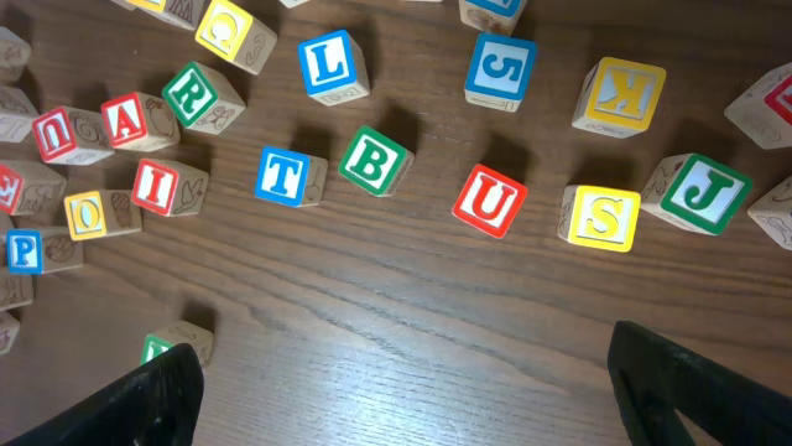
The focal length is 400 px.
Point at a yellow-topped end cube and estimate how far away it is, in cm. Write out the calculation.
Pixel: (600, 209)
Edges: (594, 246), (604, 188)
Span in the image = √((604 − 594)² + (246 − 188)²) = 59 px
Actual span ≈ 2.9 cm
Depth = focal length × actual span ÷ span in the image = 400 × 2.9 ÷ 59 = 19.7 cm
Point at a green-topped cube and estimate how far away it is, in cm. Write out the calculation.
Pixel: (375, 162)
Edges: (349, 147), (401, 179)
Span in the image = √((401 − 349)² + (179 − 147)²) = 61 px
Actual span ≈ 3.3 cm
Depth = focal length × actual span ÷ span in the image = 400 × 3.3 ÷ 61 = 21.6 cm
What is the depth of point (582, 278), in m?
0.230
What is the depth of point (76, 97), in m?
0.294
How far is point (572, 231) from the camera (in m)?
0.201
